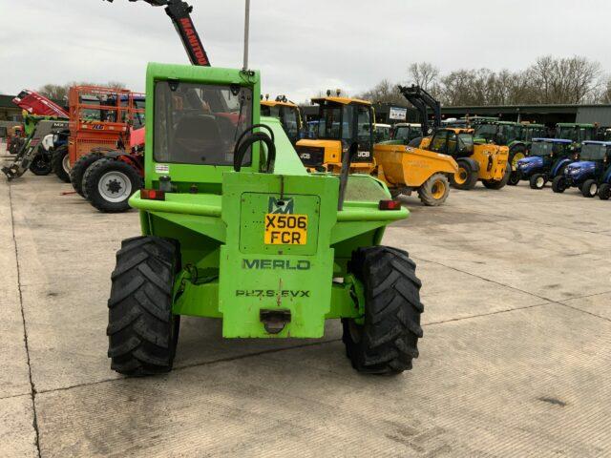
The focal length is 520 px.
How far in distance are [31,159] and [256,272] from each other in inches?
545

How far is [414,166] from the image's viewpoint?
1258 cm

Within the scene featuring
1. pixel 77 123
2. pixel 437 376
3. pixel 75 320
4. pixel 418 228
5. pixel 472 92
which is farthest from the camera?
pixel 472 92

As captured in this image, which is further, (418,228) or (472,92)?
(472,92)

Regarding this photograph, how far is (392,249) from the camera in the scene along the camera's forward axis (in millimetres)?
3965

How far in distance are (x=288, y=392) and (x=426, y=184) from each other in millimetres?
10351

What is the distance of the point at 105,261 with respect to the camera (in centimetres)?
662

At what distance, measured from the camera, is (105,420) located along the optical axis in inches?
121

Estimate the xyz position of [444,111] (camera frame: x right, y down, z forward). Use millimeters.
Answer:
(13860, -11764, 51969)

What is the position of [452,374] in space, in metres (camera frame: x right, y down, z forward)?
(1.11, 1.11, 3.96)

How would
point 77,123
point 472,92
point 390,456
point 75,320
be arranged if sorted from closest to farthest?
point 390,456 → point 75,320 → point 77,123 → point 472,92

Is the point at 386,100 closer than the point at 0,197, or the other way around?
the point at 0,197

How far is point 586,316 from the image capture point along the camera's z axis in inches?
217

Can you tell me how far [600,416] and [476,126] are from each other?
21.2 metres

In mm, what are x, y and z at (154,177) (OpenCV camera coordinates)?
(-1197, -404, 4121)

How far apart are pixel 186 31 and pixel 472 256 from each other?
7.20 meters

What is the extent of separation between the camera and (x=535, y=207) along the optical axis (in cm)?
1448

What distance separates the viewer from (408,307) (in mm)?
3580

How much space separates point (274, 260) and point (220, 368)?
3.50 ft

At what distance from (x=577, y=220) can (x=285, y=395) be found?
11.2 m

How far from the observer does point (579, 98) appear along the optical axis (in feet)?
211

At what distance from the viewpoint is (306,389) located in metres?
3.56

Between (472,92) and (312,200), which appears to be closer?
(312,200)
